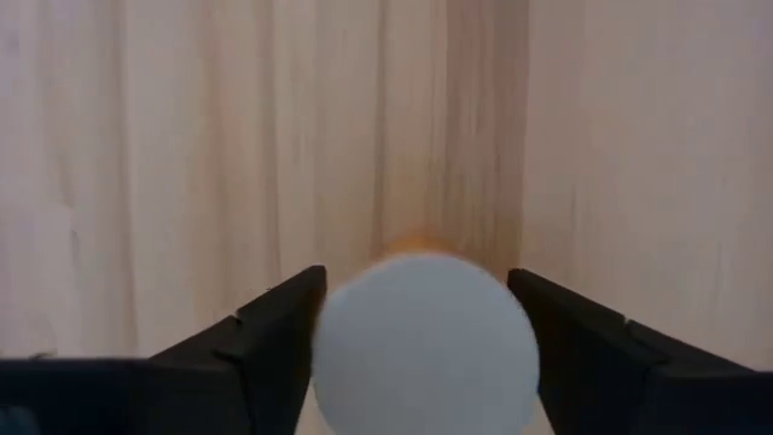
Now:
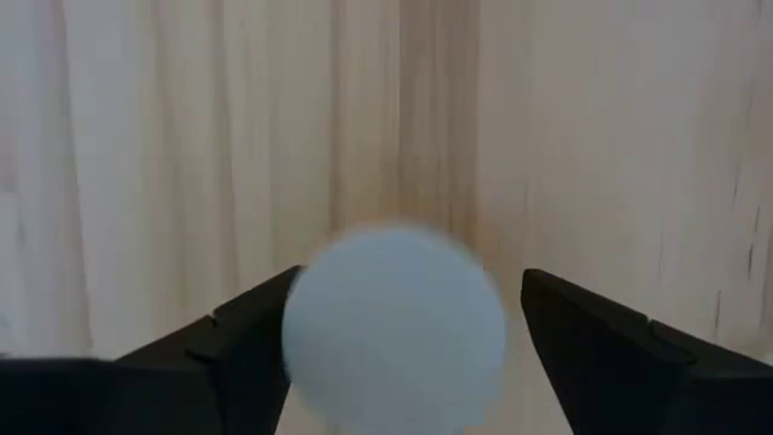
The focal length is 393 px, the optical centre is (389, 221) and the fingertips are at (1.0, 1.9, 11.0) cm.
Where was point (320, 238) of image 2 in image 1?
[362, 237]
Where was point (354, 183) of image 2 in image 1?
[398, 184]
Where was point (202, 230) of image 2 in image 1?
[245, 228]
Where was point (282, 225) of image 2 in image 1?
[324, 223]
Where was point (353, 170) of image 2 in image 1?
[397, 172]
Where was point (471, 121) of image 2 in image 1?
[518, 126]
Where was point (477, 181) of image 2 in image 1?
[523, 185]
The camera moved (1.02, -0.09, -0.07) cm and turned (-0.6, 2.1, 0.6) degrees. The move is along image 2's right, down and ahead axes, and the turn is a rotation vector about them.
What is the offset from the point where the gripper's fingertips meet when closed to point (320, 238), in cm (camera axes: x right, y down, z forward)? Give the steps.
In image 1: (362, 237)
Lens distortion: small
With the camera's turn undone = (362, 237) rotated by (0.6, -2.1, -0.6) degrees = (348, 233)
Disparity in x = 348 − 320 = 28 px
Pixels from centre = 348 − 389 = -41 px
Depth = (focal length × move right − pixels from centre × move ahead) ÷ disparity = (393 × 1.02 − (-41) × (-0.07)) ÷ 28 = (400.86 − 2.87) ÷ 28 = 397.99 ÷ 28 = 14.2 cm
Right of the camera = (x − centre x) × depth ÷ focal length = (320 − 389) × 14.2 ÷ 393 = -2.5 cm
Down from the camera = (y − centre y) × depth ÷ focal length = (238 − 221) × 14.2 ÷ 393 = 0.6 cm
From the fingertips = (right, down, depth) − fingertips = (-2.5, 0.6, 14.2) − (1.0, 1.9, 11.0) = (-3.5, -1.3, 3.2) cm
If I closed now, would that point be between the fingertips? no
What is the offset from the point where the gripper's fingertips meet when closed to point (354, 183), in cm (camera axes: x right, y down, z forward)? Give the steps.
In image 1: (398, 184)
Lens distortion: small
With the camera's turn undone = (398, 184) rotated by (0.6, -2.1, -0.6) degrees = (383, 180)
Disparity in x = 383 − 354 = 29 px
Pixels from centre = 383 − 389 = -6 px
Depth = (focal length × move right − pixels from centre × move ahead) ÷ disparity = (393 × 1.02 − (-6) × (-0.07)) ÷ 29 = (400.86 − 0.42) ÷ 29 = 400.44 ÷ 29 = 13.8 cm
Right of the camera = (x − centre x) × depth ÷ focal length = (354 − 389) × 13.8 ÷ 393 = -1.2 cm
Down from the camera = (y − centre y) × depth ÷ focal length = (183 − 221) × 13.8 ÷ 393 = -1.3 cm
From the fingertips = (right, down, depth) − fingertips = (-1.2, -1.3, 13.8) − (1.0, 1.9, 11.0) = (-2.2, -3.2, 2.8) cm
If I closed now, would that point be between the fingertips? no
